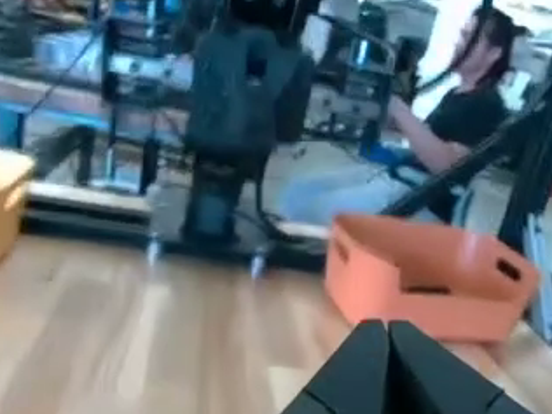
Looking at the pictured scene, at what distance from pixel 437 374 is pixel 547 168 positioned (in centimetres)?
62.9

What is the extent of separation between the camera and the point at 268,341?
0.466 metres

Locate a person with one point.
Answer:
(469, 98)

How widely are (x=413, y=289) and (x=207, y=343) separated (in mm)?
278

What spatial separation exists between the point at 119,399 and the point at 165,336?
0.296 feet

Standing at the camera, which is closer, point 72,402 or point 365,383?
point 365,383

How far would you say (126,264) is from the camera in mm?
565

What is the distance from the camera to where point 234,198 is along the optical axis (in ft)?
2.030

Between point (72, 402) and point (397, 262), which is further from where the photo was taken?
point (397, 262)

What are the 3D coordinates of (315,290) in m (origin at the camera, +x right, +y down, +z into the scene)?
(0.042, 0.088, 0.588)

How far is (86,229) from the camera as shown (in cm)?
60.2

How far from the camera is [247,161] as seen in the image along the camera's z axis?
1.964 feet

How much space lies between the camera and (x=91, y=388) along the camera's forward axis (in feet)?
1.207

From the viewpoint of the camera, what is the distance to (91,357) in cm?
40.2

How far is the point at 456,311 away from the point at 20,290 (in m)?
0.376

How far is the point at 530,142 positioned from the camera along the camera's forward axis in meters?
0.633

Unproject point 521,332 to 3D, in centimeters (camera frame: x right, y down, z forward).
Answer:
(26.6, 13.6, 58.0)

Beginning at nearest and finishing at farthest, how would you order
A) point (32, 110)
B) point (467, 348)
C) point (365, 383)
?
1. point (365, 383)
2. point (467, 348)
3. point (32, 110)
